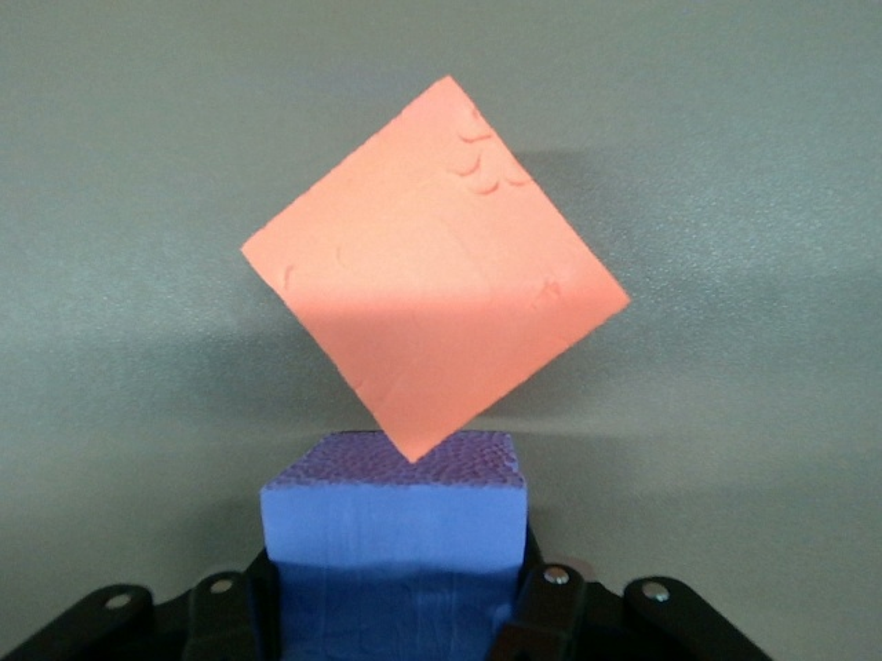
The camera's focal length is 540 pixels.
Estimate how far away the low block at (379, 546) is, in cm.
12.3
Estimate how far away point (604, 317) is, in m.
0.109
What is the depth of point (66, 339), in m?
0.188
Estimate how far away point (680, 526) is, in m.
0.167
